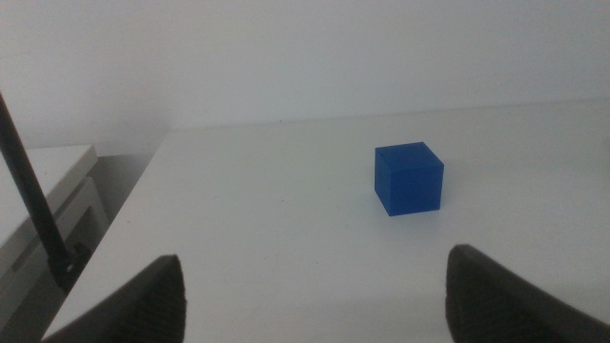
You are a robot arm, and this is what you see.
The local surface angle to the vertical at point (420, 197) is 4°.
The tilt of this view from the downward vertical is 61°.
